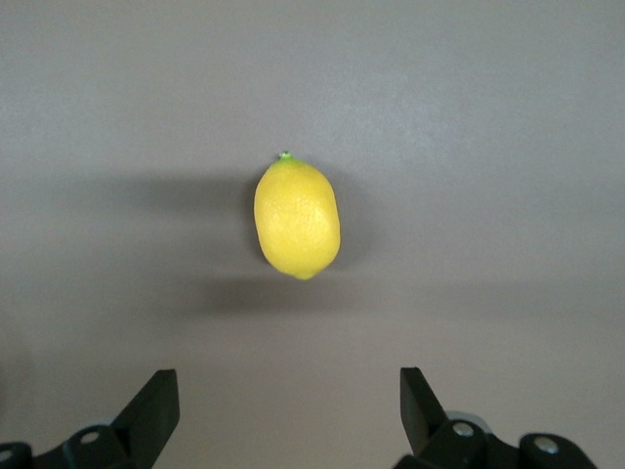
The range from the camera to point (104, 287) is 12.5 inches.
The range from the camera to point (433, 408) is 4.6 inches.
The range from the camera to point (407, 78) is 11.1 inches.
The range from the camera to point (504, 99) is 11.2 inches.
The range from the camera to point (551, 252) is 12.2 inches.
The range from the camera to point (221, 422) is 13.6 inches.
